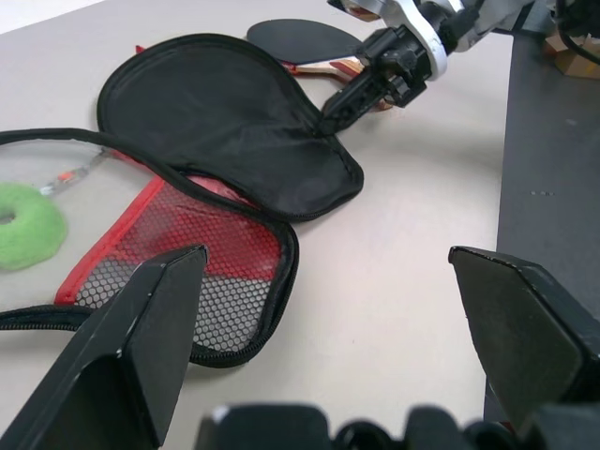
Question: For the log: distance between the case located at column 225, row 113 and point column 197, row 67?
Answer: 0.090 m

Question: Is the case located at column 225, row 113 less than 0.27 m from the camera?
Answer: no

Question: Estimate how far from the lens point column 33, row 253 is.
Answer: It's roughly 0.248 m from the lens.

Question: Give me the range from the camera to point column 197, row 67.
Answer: It's about 0.402 m away.

